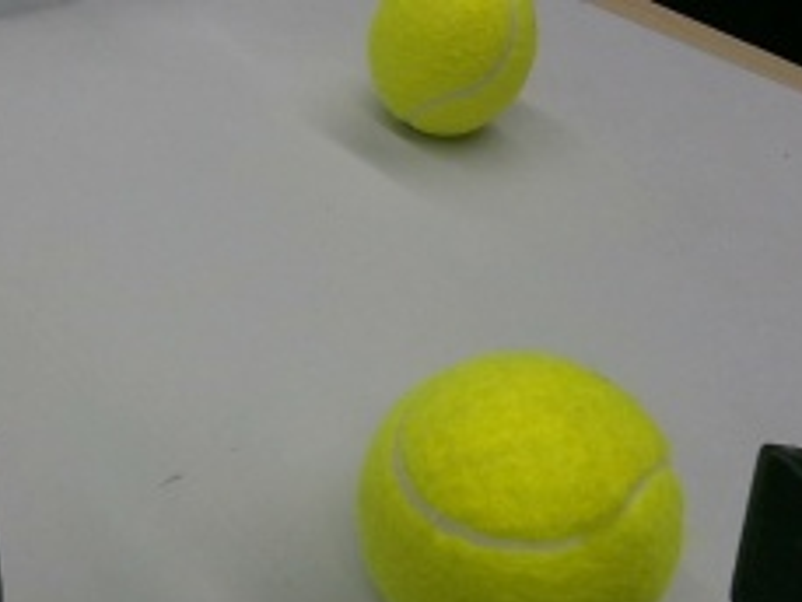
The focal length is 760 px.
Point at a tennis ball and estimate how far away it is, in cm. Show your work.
Location: (520, 498)
Opposite edges: (358, 514), (681, 514)
Size in pixels = 681 - 358 = 323 px
Actual size ≈ 6.0 cm
Distance from the camera = focal length * actual size / size in pixels = 760 * 6.0 / 323 = 14.1 cm
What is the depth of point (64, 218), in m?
0.26
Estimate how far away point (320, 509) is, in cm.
19.6
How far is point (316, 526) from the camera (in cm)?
19.2
